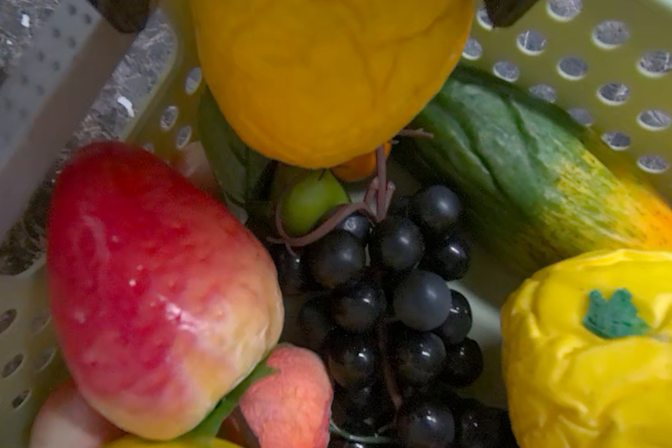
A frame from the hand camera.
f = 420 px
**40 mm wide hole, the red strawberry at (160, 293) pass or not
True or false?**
false

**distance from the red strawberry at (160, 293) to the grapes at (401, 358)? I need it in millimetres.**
A straight line from the red strawberry at (160, 293) to the grapes at (401, 358) would be 77 mm long.

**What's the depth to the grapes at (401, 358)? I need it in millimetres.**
The picture puts the grapes at (401, 358) at a depth of 134 mm.

